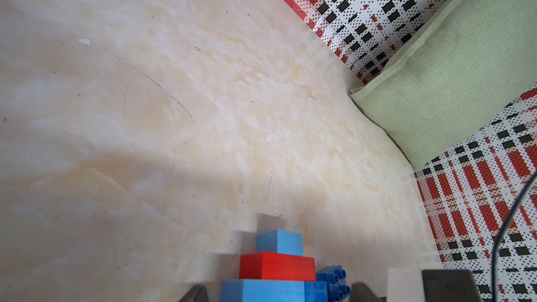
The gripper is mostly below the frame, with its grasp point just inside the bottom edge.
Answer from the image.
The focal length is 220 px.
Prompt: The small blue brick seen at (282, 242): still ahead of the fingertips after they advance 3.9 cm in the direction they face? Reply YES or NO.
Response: YES

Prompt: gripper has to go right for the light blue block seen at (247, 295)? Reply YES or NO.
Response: NO

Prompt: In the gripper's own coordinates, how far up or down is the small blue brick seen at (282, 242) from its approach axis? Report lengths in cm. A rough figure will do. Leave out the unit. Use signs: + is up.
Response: -5

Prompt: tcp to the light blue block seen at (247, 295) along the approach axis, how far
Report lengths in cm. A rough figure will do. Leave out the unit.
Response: 4

